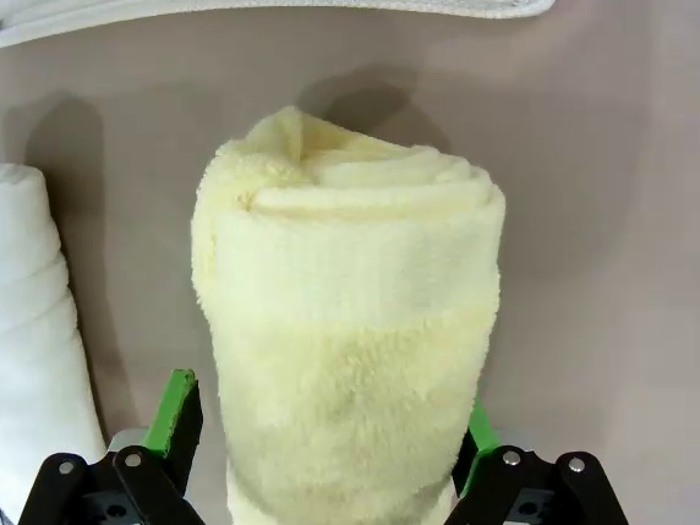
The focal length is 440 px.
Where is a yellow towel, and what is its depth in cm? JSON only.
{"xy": [351, 326], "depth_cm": 8.1}
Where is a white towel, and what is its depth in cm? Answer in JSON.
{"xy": [3, 301], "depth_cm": 14.5}
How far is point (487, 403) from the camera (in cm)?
15.9
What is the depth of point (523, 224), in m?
0.14
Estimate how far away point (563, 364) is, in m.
0.15
